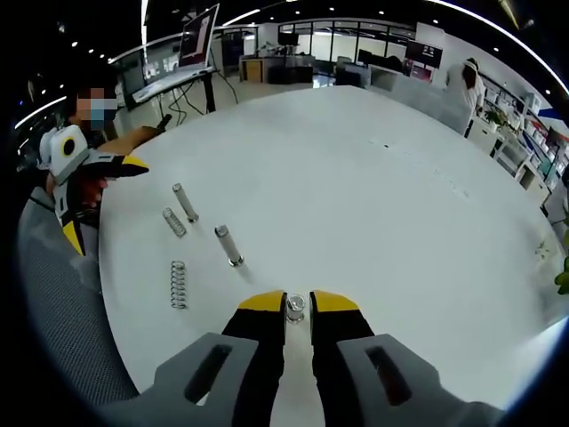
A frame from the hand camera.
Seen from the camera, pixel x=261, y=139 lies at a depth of 37.8 cm.
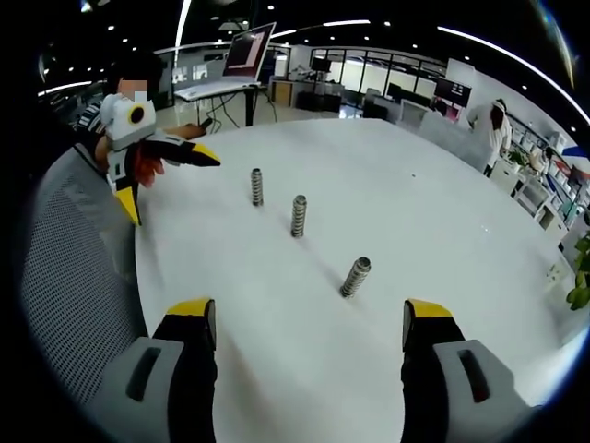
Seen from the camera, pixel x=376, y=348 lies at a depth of 14.8 cm.
